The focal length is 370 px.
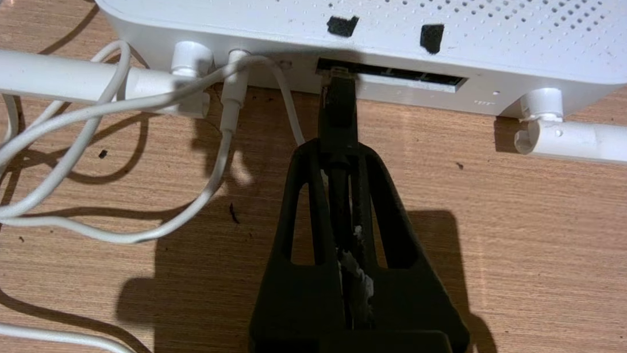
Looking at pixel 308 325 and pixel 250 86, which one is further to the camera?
pixel 250 86

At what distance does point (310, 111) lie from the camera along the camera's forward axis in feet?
0.501

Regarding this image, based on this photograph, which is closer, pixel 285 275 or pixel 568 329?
pixel 285 275

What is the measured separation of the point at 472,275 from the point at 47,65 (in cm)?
16.4

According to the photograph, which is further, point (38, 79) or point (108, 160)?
point (108, 160)

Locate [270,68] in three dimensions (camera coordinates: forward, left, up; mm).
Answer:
(132, 15, 39)

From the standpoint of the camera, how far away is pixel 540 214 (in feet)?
0.486

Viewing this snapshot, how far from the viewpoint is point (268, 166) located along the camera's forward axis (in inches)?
5.68

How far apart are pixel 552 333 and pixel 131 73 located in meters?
0.171

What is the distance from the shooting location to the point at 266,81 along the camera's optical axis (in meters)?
0.147

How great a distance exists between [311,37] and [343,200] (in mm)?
56

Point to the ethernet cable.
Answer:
(337, 72)

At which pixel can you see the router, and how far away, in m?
[371,15], 0.126 m

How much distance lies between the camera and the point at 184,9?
11.9 cm

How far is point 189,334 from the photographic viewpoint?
12.6cm

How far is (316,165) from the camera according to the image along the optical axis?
107mm

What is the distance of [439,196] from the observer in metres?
0.147

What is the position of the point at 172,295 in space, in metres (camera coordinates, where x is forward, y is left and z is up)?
(0.128, 0.049, -0.041)

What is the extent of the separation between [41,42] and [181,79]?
0.256ft
